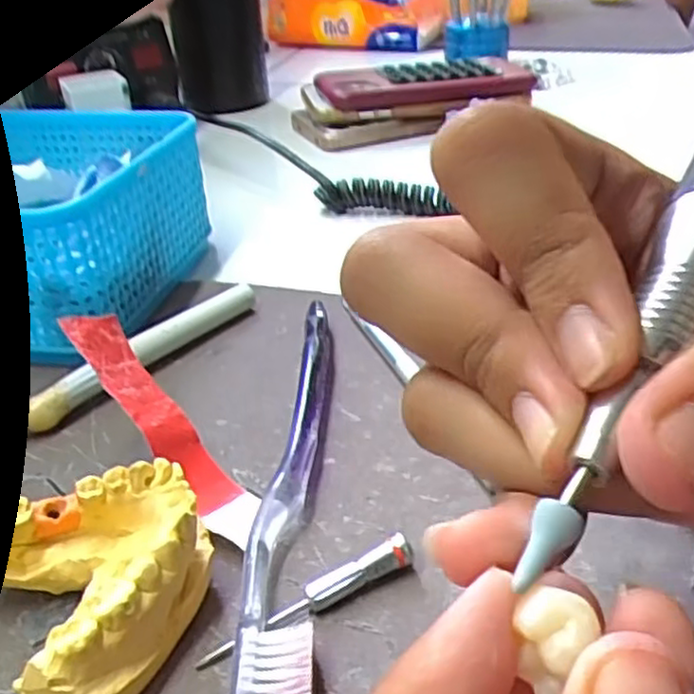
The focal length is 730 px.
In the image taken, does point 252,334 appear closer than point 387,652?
No

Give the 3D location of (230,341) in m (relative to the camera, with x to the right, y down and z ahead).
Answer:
(-0.047, -0.002, 0.292)

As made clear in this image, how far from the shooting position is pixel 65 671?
151 mm

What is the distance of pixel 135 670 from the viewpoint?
6.41 inches

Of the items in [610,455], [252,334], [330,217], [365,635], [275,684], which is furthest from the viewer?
[330,217]

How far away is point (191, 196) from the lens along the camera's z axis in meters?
0.34

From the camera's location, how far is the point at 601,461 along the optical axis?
0.10 metres

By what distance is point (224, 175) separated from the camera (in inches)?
17.73

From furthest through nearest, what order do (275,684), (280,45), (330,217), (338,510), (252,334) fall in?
(280,45) > (330,217) > (252,334) > (338,510) > (275,684)

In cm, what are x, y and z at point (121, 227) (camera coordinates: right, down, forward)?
(-8.8, -4.7, 28.2)

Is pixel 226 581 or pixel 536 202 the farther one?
pixel 226 581

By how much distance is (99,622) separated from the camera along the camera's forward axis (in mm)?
159

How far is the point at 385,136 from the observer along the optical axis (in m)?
0.49

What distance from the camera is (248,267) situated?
442 millimetres

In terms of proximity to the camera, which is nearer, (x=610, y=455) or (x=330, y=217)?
(x=610, y=455)

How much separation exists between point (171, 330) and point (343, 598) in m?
0.14

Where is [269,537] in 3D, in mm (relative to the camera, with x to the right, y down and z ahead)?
(-21, 52, 198)

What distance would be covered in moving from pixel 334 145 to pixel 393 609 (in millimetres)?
359

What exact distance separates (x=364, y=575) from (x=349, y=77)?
40.1cm

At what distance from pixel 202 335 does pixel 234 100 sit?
13.71 inches

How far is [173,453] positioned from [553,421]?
146 mm

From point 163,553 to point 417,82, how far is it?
40.8 centimetres

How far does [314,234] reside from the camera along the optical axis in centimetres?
41.1
